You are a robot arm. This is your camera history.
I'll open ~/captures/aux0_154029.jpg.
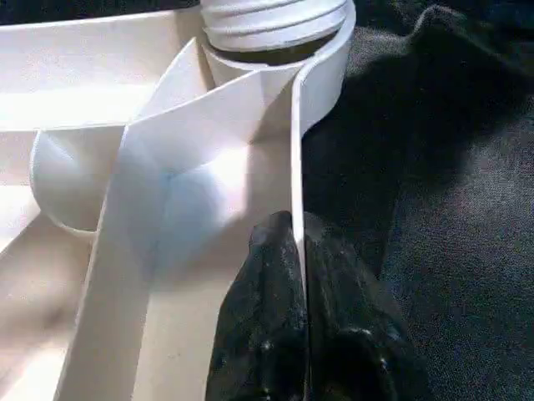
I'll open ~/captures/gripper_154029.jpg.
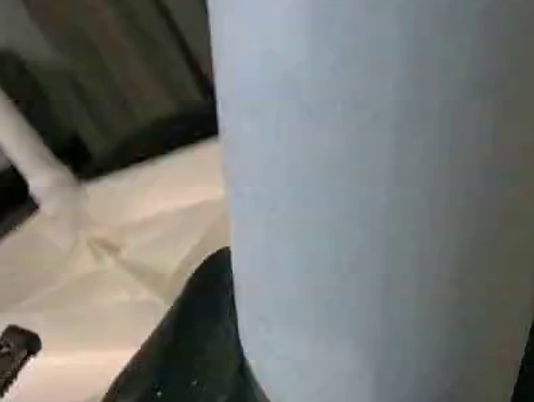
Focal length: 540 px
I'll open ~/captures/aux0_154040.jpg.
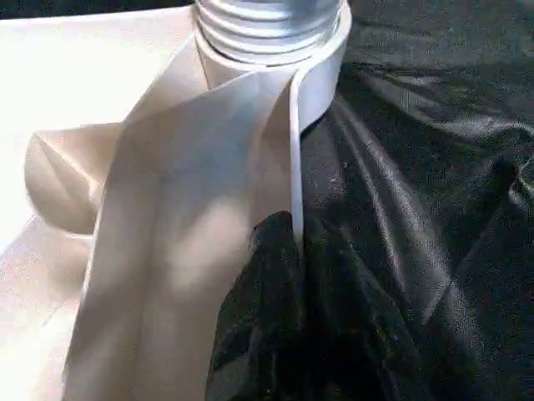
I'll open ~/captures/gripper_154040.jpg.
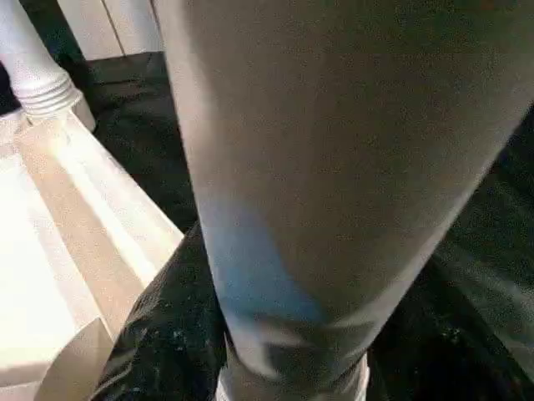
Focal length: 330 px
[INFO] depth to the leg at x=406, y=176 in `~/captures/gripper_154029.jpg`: 0.049 m
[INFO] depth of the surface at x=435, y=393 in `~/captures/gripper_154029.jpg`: 0.060 m
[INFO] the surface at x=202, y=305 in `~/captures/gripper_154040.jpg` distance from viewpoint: 0.072 m
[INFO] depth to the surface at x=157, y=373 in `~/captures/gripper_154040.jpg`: 0.059 m
